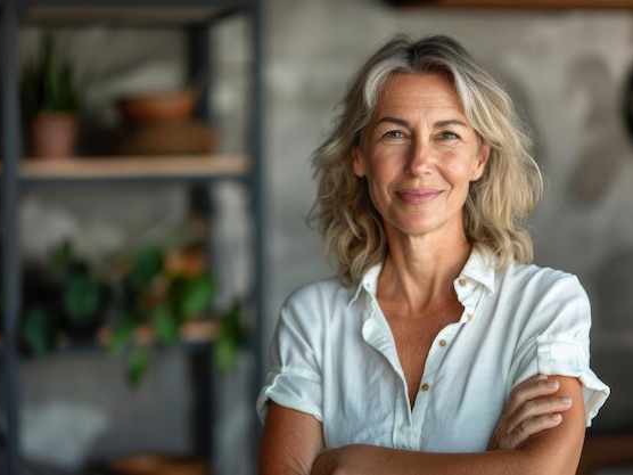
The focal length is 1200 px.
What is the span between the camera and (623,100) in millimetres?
4617

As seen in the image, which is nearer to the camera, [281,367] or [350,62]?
[281,367]

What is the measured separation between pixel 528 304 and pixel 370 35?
2.66 m

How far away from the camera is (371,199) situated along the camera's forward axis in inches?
80.2

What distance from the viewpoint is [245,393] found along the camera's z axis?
445cm

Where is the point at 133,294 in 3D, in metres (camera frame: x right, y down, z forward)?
(-0.60, 0.19, 3.96)

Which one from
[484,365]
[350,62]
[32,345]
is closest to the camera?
[484,365]

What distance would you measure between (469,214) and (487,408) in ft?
1.19

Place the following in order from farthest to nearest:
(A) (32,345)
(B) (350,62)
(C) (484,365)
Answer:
(B) (350,62) > (A) (32,345) > (C) (484,365)

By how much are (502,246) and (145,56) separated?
260 centimetres

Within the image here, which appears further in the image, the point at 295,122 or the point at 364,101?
the point at 295,122

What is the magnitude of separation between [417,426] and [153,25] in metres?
2.73

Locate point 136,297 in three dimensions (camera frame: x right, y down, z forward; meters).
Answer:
(-0.59, 0.20, 3.93)

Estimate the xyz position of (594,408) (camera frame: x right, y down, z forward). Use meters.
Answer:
(0.44, 0.27, 1.88)

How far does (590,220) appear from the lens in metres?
4.61

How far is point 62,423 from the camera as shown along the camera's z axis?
4.30 m

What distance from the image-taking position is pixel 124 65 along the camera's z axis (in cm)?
428

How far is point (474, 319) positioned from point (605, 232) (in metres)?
2.86

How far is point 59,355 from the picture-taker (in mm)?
4031

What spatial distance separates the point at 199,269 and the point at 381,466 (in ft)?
7.56

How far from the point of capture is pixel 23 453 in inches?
167

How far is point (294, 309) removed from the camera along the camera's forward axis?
2037 millimetres
